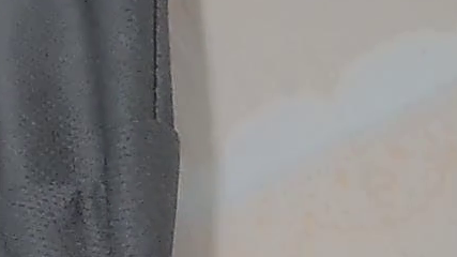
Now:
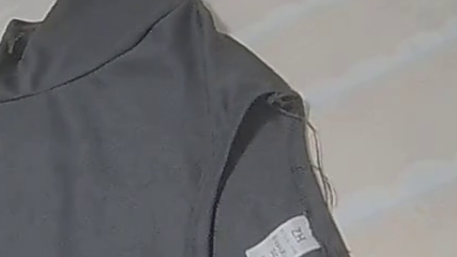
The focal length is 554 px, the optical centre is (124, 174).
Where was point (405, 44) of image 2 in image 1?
out of view
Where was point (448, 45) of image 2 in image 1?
out of view
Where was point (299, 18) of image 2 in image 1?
out of view
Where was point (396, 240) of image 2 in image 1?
out of view
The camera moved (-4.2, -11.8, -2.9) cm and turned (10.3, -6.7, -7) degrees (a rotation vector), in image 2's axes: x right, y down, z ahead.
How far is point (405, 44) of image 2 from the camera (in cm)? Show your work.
Match in image 1: out of view, so can't triangulate
Depth ≈ 27.5 cm
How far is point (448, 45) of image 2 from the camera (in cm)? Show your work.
Match in image 1: out of view, so can't triangulate
Depth ≈ 25.9 cm
